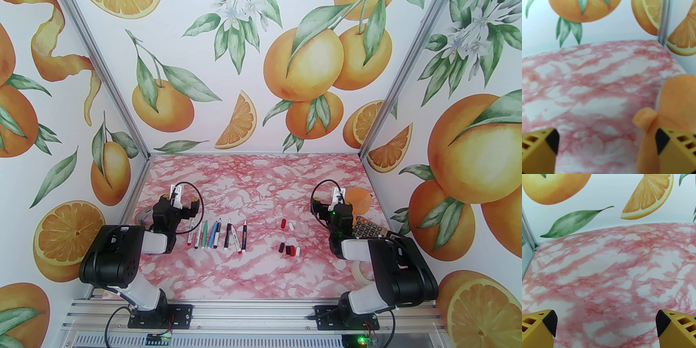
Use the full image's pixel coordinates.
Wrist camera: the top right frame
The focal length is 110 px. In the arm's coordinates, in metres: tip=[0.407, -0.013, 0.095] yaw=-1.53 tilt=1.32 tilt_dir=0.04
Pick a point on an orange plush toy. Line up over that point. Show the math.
Orange plush toy: pixel (683, 102)
Where the gripper would land: (610, 155)
Offset right in the image ≈ 0.099 m
Offset up in the image ≈ 0.039 m
Image right, in the arm's axes = (cos(yaw), sin(yaw)) = (cos(-1.53), sin(-1.53)) = (0.041, -0.999)
Image up, in the arm's axes = (-sin(yaw), cos(yaw)) = (0.999, 0.041)
Move = offset right × image right + offset up × image up = 0.099 × (0.041, -0.999) + 0.039 × (0.999, 0.041) = (0.043, -0.097) m
Goal = tip + move = (0.407, -0.013) + (0.043, -0.097) = (0.450, -0.110) m
Distance to move = √(0.043² + (-0.097)²) = 0.106 m
Lined up to begin with (within 0.02 m)? 0.106 ≥ 0.02, so no
